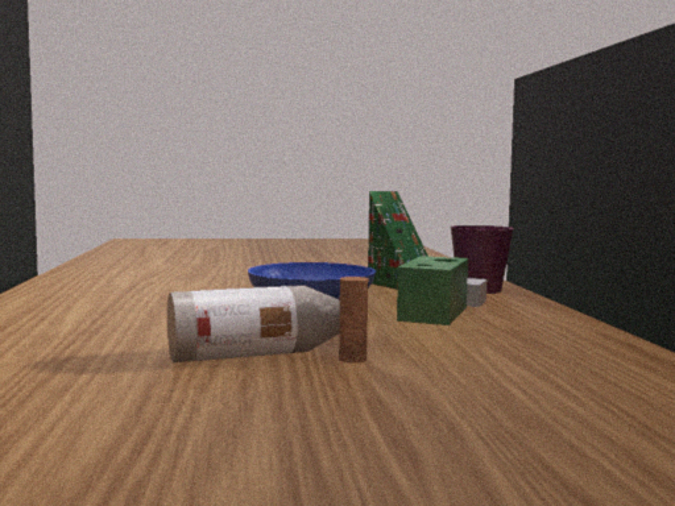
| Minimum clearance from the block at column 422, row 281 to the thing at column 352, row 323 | 139 mm |
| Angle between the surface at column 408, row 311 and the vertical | 0° |
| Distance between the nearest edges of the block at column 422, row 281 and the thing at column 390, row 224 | 68 mm |
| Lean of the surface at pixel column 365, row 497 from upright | 90° |
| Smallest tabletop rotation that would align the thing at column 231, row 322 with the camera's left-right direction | 21° |
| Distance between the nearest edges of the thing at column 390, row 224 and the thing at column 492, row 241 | 17 mm |
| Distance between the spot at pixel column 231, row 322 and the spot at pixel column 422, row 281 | 224 mm |
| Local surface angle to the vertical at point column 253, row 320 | 14° |
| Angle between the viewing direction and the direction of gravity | 83° |
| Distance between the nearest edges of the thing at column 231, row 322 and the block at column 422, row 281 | 99 mm |
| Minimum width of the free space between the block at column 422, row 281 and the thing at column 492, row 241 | 86 mm |
